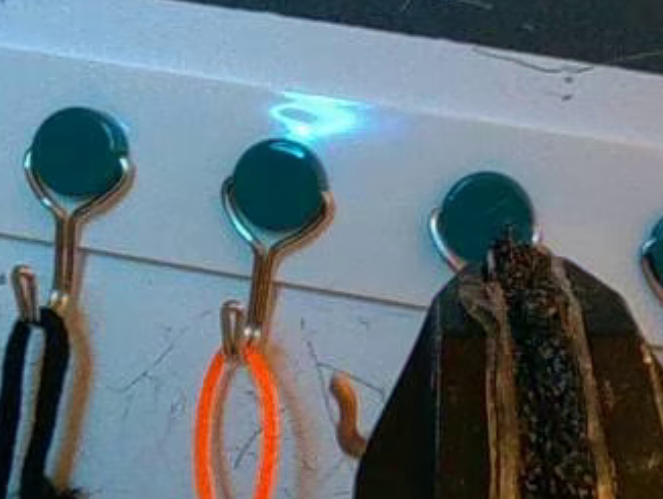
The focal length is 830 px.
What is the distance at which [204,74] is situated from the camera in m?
0.162

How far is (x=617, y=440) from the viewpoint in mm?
73

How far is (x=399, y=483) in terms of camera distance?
0.074m

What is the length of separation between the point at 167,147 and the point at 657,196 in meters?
0.093

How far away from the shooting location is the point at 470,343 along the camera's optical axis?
85mm

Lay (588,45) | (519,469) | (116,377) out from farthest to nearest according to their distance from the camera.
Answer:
1. (116,377)
2. (588,45)
3. (519,469)

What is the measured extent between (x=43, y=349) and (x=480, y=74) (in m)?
0.099

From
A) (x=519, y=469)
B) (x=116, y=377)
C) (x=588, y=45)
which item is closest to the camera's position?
(x=519, y=469)

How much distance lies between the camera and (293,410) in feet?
0.534

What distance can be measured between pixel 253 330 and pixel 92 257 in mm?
36

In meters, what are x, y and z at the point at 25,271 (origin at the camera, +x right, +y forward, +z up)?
(-0.059, 0.169, -0.004)

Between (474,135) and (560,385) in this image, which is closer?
(560,385)

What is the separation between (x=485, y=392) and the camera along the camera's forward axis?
79mm

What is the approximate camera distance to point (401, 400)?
8.3cm

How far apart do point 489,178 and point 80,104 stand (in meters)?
0.081

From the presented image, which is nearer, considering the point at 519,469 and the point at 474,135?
the point at 519,469

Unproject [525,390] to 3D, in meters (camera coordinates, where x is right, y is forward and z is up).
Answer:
(0.019, 0.079, -0.013)

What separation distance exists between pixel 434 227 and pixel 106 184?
0.063m

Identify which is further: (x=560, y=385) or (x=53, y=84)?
(x=53, y=84)

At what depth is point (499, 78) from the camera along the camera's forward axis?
0.496 feet

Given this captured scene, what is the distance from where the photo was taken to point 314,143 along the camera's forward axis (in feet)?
0.516

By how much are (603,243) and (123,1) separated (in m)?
0.105

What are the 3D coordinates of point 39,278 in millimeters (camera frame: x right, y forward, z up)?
(-57, 172, -5)
